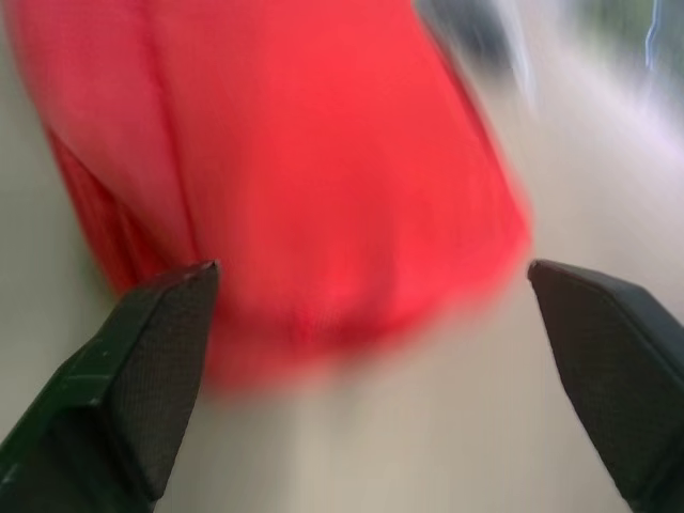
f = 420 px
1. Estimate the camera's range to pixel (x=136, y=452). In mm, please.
about 62 millimeters
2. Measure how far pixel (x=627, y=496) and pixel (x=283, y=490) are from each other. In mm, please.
about 92 millimeters
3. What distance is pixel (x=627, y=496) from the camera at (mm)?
about 68 millimeters
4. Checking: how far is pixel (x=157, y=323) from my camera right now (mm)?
about 70 millimeters
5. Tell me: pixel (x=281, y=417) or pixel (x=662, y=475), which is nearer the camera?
pixel (x=662, y=475)
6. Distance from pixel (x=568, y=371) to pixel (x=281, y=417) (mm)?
about 86 millimeters
